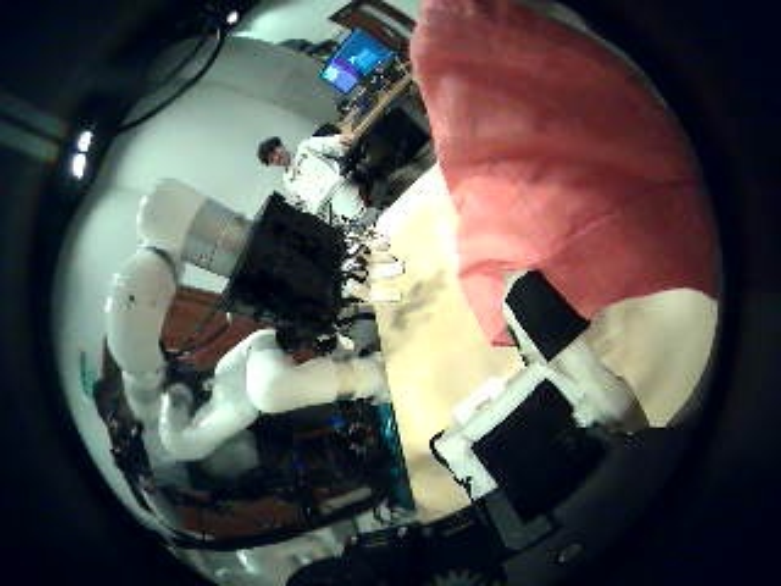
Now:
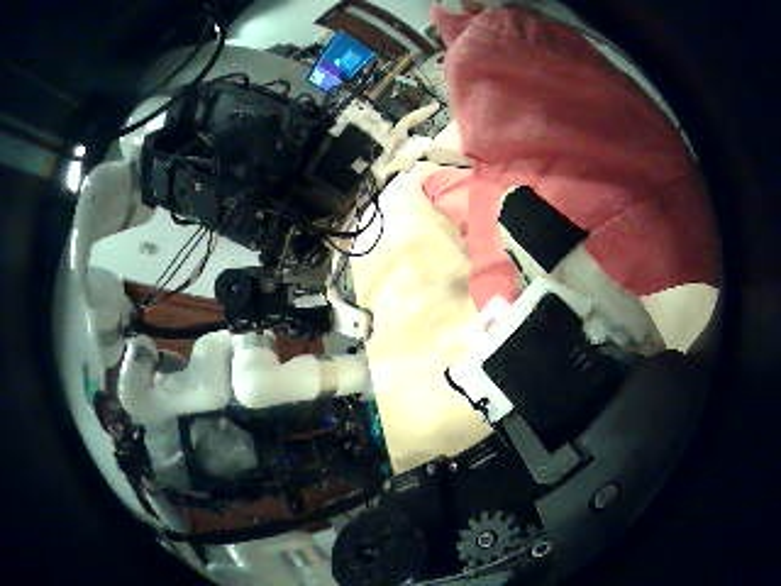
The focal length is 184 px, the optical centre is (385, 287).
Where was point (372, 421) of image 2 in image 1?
[384, 422]
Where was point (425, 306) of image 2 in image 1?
[449, 313]
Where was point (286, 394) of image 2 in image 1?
[301, 397]
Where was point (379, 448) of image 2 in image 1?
[390, 450]
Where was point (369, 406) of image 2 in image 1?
[382, 408]
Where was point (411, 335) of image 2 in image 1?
[432, 341]
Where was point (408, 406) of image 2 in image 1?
[427, 410]
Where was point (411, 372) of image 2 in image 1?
[431, 377]
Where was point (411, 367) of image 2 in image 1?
[431, 372]
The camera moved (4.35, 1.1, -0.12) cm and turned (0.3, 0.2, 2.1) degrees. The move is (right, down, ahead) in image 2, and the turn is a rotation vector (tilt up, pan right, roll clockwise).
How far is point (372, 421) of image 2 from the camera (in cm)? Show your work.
In image 1: (384, 422)
Lens distortion: too large to triangulate
Depth ≈ 42.2 cm
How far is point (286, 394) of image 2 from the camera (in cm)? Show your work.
In image 1: (301, 397)
Lens distortion: too large to triangulate
Depth ≈ 27.9 cm
